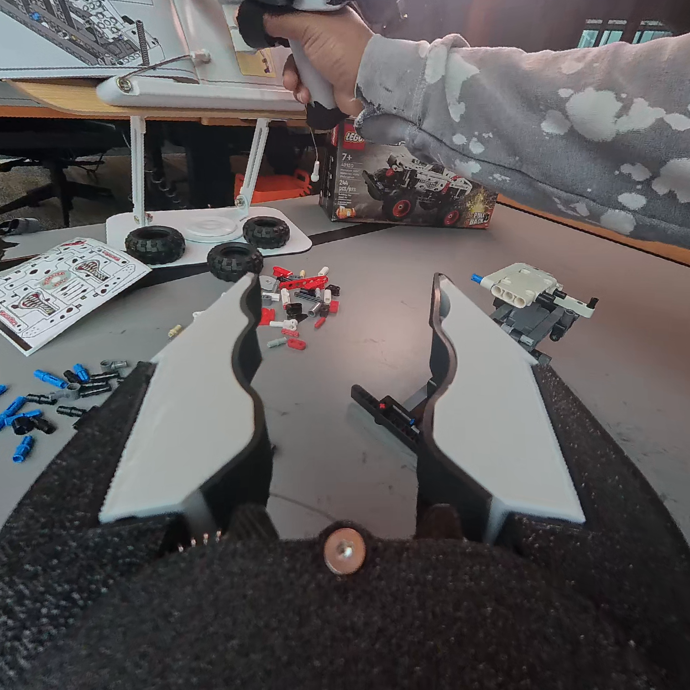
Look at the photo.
Depth reading at point 534,120? In centimetres, please. Roughly is fine. Number only. 26
Let me know the depth of point 620,206. In centimetres, please. Roughly is fine. Number only. 26
Say the depth of point 160,578. In centimetres, please. Roughly is fine. Number only. 5
